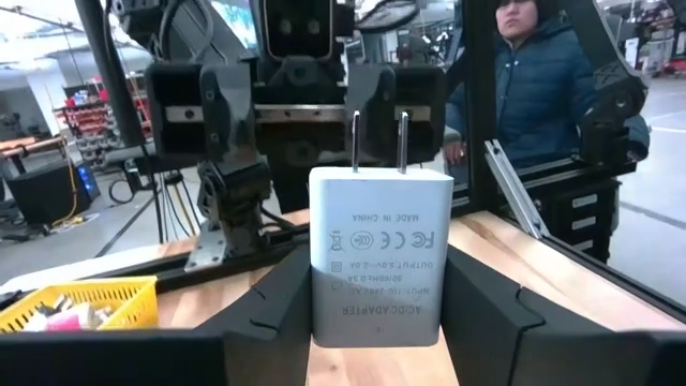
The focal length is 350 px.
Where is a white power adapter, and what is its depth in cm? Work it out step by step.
Position in the image: (379, 208)
Edge pixels: (310, 229), (447, 229)
Size in pixels = 447 - 310 = 137 px
Actual size ≈ 3.4 cm
Depth = focal length · actual size / size in pixels = 350 · 3.4 / 137 = 8.7 cm
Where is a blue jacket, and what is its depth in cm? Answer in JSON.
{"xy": [547, 94], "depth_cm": 109.4}
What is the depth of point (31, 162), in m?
3.986
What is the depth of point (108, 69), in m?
0.756
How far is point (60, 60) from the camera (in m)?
4.234
